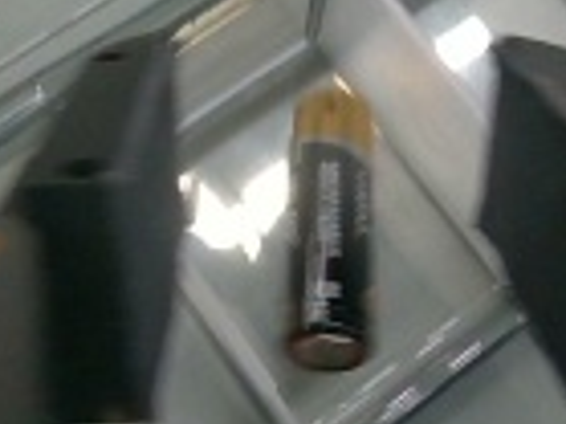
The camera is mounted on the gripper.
Q1. Of point (42, 197) and point (441, 201), which sits deeper in the scene?
A1. Point (441, 201), by depth.

Q2. What is the depth value of the battery at (331, 238)?
A2. It's 5.8 inches away.

Q3. Point (515, 364) is less than 3 inches from camera, true?
A3. no

Q4. For this image, is point (295, 185) less than 2.5 inches away from the camera?
A4. no

Q5. For this image, determine the depth of point (205, 413).
A5. 6.1 inches, roughly.

